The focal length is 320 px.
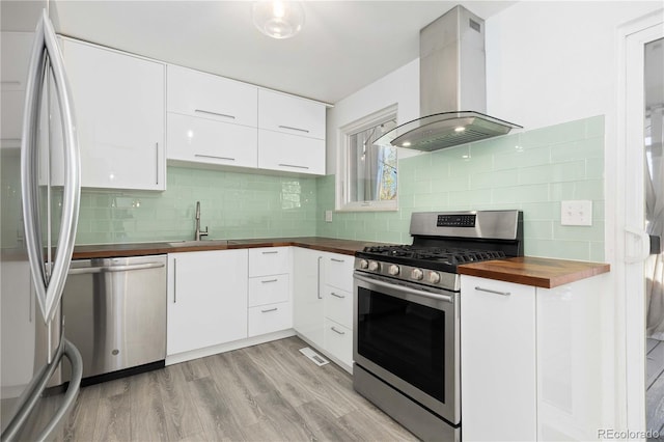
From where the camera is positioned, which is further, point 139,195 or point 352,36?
point 139,195

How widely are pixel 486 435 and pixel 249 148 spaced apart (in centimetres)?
261

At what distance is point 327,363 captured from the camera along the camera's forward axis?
2.39 metres

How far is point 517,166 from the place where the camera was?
180cm

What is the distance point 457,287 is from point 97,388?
7.56 ft

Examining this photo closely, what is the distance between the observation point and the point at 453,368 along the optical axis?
4.68ft

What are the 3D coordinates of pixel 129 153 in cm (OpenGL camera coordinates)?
(-151, 51, -235)

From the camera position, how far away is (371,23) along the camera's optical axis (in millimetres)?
2008

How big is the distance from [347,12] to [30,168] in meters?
1.82

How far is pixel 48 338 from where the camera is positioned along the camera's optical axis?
83 cm

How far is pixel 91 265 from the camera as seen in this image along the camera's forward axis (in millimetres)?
2014

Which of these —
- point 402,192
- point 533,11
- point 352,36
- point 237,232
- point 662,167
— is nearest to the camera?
point 662,167

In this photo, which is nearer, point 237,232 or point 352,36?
point 352,36

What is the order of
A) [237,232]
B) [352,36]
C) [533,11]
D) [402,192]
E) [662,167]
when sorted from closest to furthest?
[662,167] < [533,11] < [352,36] < [402,192] < [237,232]

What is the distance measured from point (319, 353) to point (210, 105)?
227 centimetres

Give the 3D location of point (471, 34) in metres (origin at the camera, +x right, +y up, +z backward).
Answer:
(0.84, 1.12, -1.89)

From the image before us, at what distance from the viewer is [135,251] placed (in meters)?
2.13

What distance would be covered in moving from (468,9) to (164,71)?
2.21 m

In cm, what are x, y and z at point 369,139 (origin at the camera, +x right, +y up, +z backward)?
(37, 81, -312)

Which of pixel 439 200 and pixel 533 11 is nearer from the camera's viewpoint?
pixel 533 11

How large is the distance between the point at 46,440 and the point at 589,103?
2.31 m

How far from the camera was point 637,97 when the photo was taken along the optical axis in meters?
1.42

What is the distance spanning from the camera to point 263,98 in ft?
9.67
